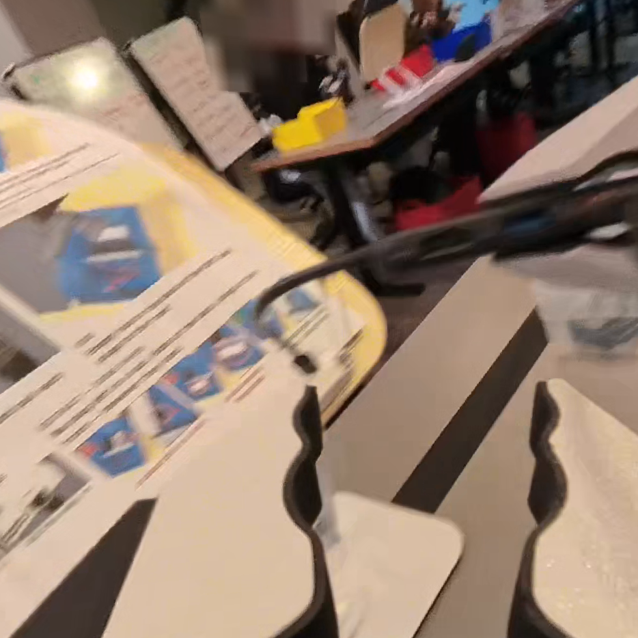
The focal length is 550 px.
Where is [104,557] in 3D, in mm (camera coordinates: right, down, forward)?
(-30, 35, 82)

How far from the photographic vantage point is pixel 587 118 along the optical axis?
0.477 feet

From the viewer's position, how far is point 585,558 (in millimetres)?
67

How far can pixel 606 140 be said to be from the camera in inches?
5.49

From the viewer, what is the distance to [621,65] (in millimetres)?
4694

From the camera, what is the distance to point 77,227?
1.255 ft

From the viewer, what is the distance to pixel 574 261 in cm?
14.7

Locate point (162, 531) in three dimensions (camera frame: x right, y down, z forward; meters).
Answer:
(-0.023, 0.033, 0.085)

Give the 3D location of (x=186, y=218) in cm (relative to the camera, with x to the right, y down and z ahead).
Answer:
(-7.9, -5.9, 40.4)

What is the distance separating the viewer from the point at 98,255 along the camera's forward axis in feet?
1.222

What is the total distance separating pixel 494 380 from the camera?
55.1cm

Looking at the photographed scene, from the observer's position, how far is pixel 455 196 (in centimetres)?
283.4
